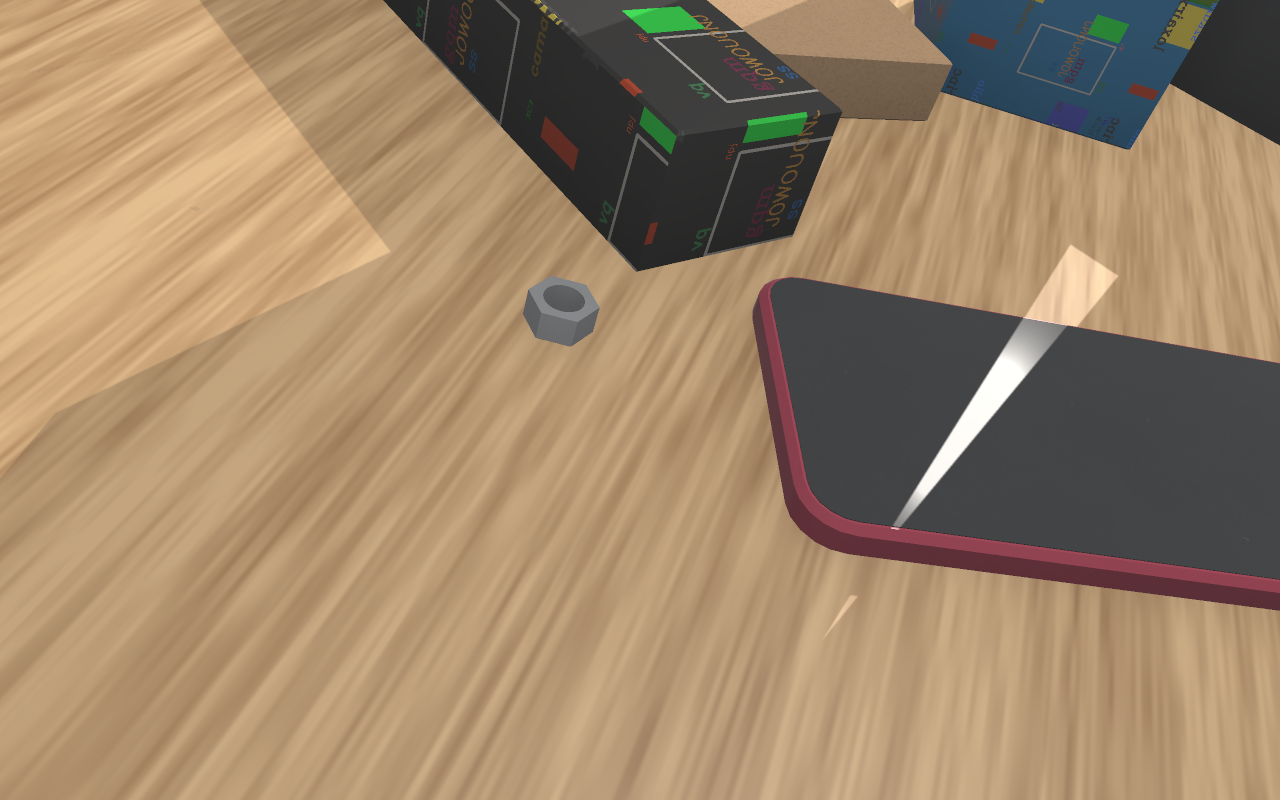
I want to know how far the surface at x=1003, y=739 is from the camera. (in cm) Number only.
18.9

Assess if the surface at x=916, y=373 is at a larger distance from the camera than the surface at x=633, y=566.
yes

Looking at this photo, what's the depth of the nut seen at x=560, y=311, in cm? Number only.
23.1

what is distance of the surface at x=794, y=643 to the camera
(in cm) Number only.
19.3

